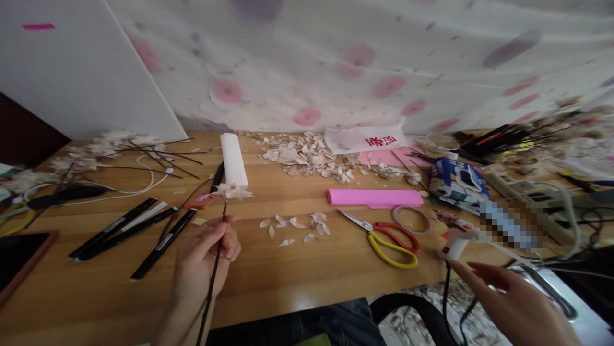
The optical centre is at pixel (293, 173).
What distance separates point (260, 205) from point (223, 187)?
0.534ft

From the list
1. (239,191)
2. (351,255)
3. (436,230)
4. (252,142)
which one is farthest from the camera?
(252,142)

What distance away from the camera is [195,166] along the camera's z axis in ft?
1.333

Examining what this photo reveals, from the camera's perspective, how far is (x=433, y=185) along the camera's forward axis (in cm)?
43.5

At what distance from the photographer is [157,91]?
0.339 meters

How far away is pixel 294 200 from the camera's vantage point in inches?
14.57

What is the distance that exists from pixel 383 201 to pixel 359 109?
1.319ft

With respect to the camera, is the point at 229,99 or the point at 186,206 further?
the point at 229,99

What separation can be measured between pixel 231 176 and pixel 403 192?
45.3cm

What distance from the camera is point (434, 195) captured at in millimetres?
430

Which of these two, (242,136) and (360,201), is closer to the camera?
(360,201)

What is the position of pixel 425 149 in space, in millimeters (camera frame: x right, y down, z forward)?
(509, -121, 583)

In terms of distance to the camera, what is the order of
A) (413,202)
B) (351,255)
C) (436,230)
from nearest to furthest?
(351,255) → (436,230) → (413,202)

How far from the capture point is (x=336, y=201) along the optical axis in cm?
37.7

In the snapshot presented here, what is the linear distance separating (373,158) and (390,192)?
181 millimetres

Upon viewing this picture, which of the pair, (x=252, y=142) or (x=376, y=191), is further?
(x=252, y=142)

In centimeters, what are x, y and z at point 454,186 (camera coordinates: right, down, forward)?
(42.6, 4.5, 39.8)

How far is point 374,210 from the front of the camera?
391 millimetres

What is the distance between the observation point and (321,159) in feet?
1.508

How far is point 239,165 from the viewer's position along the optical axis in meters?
0.407

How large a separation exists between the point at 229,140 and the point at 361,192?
1.404 ft

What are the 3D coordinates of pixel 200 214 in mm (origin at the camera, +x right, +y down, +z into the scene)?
(-197, 116, 321)

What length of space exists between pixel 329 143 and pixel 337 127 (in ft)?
0.367
